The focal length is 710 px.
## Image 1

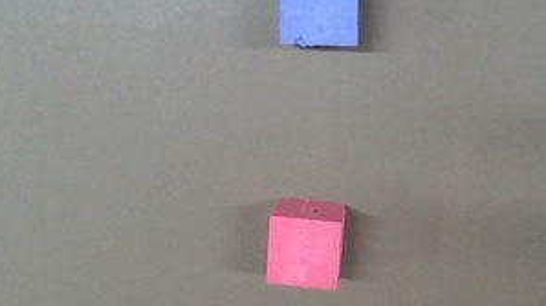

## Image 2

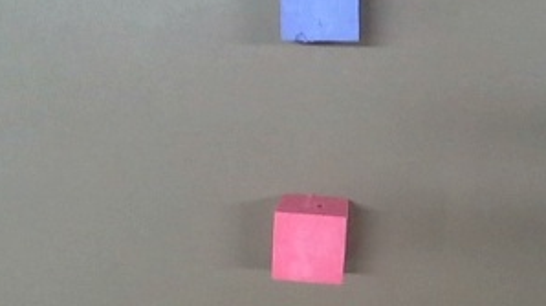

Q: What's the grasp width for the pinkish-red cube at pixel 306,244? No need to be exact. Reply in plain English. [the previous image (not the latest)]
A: A gripper closing on the pinkish-red cube at pixel 306,244 needs an opening of about 62 mm.
